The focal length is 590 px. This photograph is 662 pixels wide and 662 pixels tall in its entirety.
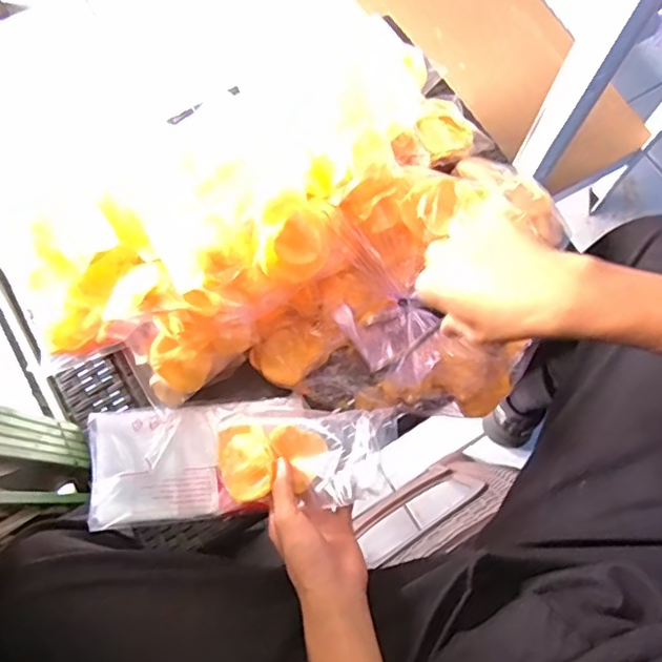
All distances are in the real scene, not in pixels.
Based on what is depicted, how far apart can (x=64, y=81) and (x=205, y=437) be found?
105.1cm

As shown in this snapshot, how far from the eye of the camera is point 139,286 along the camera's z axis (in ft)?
1.63

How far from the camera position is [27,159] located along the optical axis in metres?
1.15

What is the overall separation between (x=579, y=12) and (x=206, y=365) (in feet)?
1.68

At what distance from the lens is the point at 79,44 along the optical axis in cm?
128.1

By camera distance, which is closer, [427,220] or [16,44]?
[427,220]

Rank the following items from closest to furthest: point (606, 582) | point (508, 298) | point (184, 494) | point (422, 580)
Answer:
point (508, 298)
point (606, 582)
point (422, 580)
point (184, 494)

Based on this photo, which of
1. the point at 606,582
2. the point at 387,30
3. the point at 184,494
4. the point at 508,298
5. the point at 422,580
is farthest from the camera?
the point at 387,30

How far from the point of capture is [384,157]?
0.54m

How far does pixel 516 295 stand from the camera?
35.0cm

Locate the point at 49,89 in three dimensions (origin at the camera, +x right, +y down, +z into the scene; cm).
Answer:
(-60.2, -51.7, 125.4)

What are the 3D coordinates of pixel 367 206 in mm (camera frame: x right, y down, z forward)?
(34, -116, 544)

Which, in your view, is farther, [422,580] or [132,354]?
[132,354]

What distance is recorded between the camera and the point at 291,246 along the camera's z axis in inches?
19.72

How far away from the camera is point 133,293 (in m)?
0.50

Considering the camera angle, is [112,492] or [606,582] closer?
[606,582]

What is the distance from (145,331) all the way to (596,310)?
389 mm

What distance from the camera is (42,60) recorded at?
1249 mm

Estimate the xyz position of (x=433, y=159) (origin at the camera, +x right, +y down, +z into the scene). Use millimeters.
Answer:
(110, -184, 627)

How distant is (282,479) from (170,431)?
5.10 inches

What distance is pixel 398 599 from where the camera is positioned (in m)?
0.47

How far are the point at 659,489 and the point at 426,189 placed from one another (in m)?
0.32

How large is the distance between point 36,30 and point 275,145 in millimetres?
1010
